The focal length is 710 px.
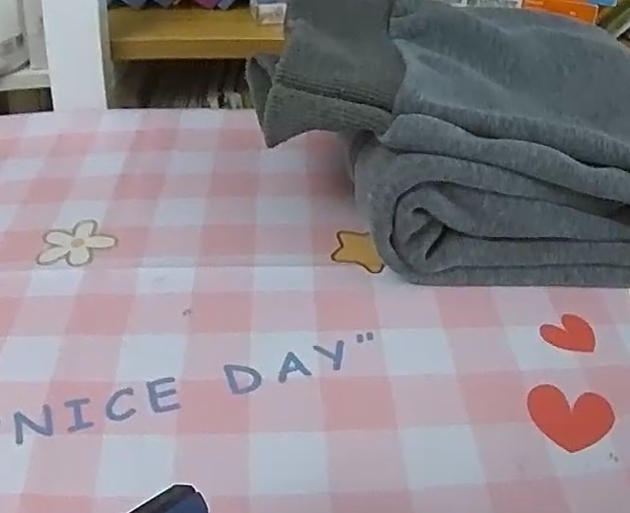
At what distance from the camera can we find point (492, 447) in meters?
0.235

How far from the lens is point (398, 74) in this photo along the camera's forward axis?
0.295 m

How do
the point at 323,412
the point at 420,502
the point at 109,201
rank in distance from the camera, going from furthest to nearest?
the point at 109,201, the point at 323,412, the point at 420,502

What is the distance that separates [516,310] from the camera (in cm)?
29.6

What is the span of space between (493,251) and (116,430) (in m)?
0.171

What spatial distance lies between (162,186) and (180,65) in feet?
0.580

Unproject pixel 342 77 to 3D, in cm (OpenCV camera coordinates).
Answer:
(1.0, -7.4, 29.1)

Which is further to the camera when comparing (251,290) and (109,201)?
(109,201)

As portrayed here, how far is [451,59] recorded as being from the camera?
333 millimetres

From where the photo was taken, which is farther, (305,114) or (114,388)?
(305,114)

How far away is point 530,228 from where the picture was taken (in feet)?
0.967

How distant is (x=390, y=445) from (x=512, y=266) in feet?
0.359

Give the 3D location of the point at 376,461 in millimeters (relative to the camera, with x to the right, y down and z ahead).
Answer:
(20, 68, 230)

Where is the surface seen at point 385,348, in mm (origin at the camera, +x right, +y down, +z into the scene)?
(27, 36, 276)

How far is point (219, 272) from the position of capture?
12.32 inches

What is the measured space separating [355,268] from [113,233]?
0.390 feet

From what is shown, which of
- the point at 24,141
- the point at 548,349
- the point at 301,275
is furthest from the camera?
the point at 24,141

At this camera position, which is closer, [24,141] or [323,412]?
[323,412]

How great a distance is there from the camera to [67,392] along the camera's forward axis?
0.253 m

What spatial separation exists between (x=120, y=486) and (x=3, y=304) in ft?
0.383

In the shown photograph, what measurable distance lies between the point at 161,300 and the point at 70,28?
22.2 centimetres

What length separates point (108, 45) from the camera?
0.441m

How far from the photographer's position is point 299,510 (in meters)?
0.214
